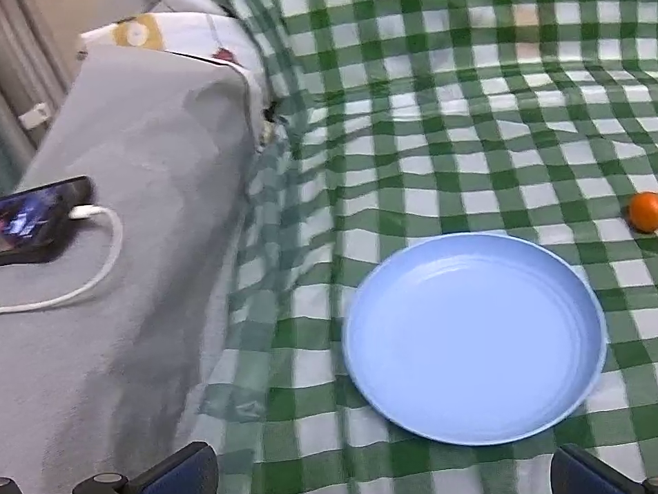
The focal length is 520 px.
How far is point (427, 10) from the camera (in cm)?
57.3
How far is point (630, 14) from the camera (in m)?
0.555
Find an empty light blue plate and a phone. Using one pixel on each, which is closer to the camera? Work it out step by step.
Empty light blue plate: pixel (475, 338), depth ≈ 39.1 cm
Phone: pixel (21, 222), depth ≈ 30.6 cm
Depths: 30.6 < 39.1
Answer: phone
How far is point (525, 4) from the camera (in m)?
0.563
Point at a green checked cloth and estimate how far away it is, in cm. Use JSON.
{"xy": [540, 69], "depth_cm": 61.3}
